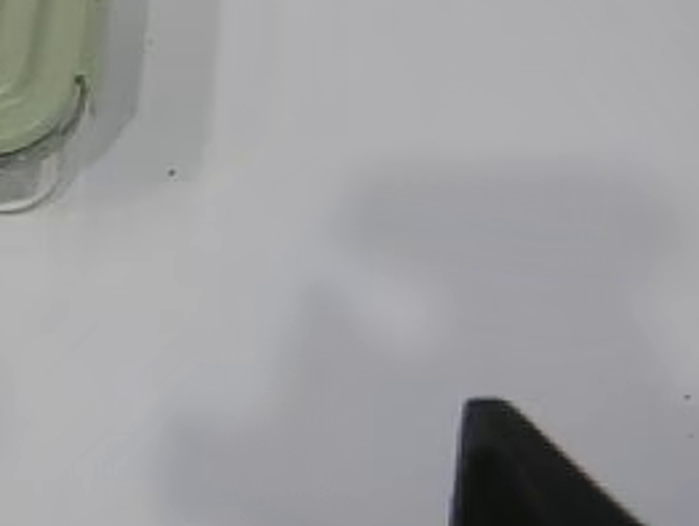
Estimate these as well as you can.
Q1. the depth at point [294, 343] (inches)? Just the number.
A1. 15

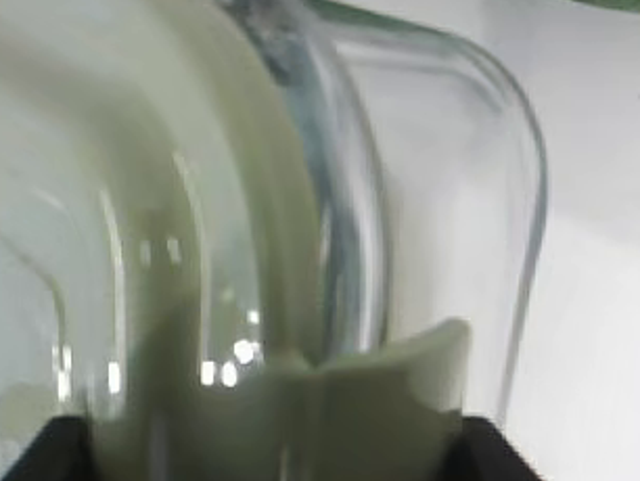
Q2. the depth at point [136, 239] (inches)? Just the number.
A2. 4

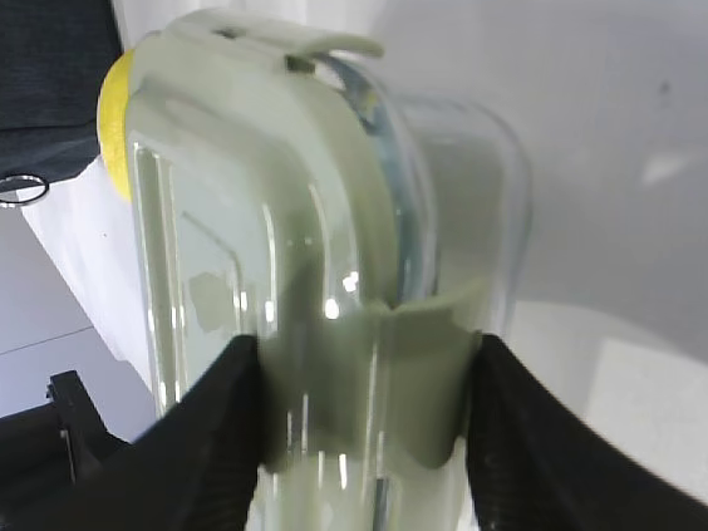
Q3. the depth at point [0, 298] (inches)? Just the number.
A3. 49

